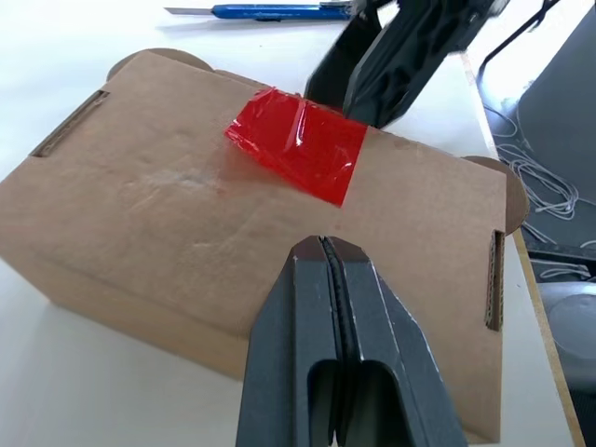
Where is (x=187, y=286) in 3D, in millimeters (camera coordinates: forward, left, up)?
(95, 28, -16)

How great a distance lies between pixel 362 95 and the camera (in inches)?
4.90

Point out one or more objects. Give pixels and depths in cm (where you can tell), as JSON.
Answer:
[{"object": "blue cutter", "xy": [269, 12]}, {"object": "tape", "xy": [300, 145], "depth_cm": 11.8}]

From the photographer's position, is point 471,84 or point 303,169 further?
point 471,84

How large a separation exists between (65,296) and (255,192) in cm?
6.5

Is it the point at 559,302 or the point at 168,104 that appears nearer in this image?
the point at 168,104

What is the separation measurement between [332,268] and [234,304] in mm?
34

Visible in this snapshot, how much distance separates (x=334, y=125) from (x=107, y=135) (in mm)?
81

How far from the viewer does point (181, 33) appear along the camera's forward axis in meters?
0.24

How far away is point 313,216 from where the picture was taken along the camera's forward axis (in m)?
0.12

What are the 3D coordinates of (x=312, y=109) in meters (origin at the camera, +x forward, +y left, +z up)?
(0.140, -0.006, 0.044)

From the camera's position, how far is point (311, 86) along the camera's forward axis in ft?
0.47

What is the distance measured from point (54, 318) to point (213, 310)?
7.6 cm

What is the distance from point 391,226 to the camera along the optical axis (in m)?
0.12

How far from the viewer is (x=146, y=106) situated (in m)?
0.14

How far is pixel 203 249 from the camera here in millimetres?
108

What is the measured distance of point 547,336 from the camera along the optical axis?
0.475 ft
